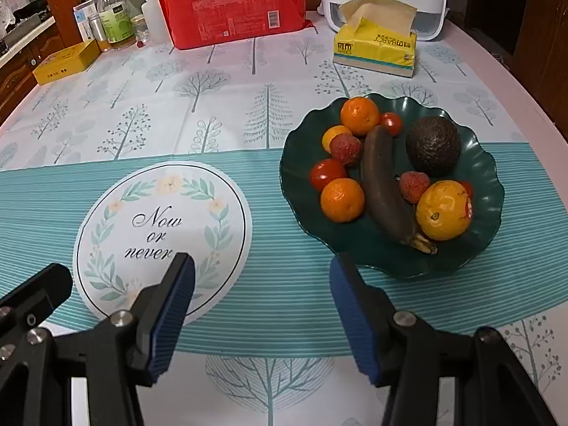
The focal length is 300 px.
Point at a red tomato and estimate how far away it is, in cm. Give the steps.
Pixel: (325, 170)
Endpoints: (310, 182), (341, 163)
Size in the image = sqrt((341 - 310)^2 + (182 - 163)^2) = 36 px
Actual size ≈ 3.5 cm
Depth = focal length * actual size / size in the image = 300 * 3.5 / 36 = 29.2 cm
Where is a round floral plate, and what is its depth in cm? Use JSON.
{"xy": [162, 211], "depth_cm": 31.4}
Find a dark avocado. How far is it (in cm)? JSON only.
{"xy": [433, 144], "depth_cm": 25.7}
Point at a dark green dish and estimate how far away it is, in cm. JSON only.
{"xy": [358, 238], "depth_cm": 25.6}
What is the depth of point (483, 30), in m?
2.217
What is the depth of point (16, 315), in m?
0.079
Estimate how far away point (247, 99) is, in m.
0.430
